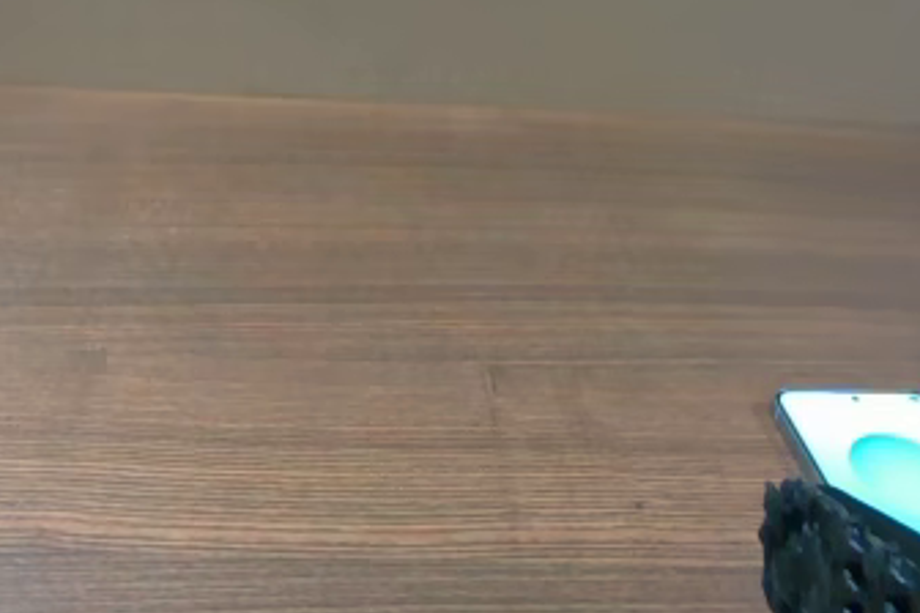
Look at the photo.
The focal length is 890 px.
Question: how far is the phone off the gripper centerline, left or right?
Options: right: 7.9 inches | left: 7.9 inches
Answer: right: 7.9 inches

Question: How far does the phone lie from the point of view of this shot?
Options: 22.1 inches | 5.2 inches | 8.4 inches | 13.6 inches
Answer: 13.6 inches

